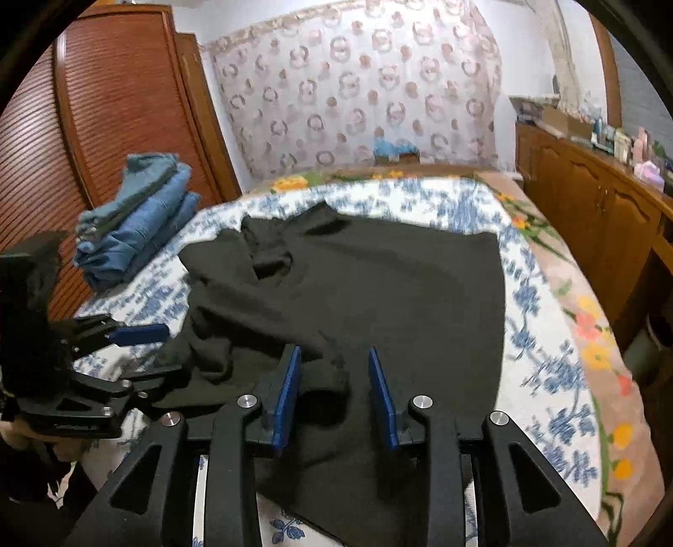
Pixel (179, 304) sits 25 cm from the camera.
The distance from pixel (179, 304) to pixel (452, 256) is 28 cm.
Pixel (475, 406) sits 12 cm from the camera.
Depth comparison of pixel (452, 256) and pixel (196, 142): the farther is pixel (196, 142).
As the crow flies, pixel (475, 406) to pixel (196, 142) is 149 cm.
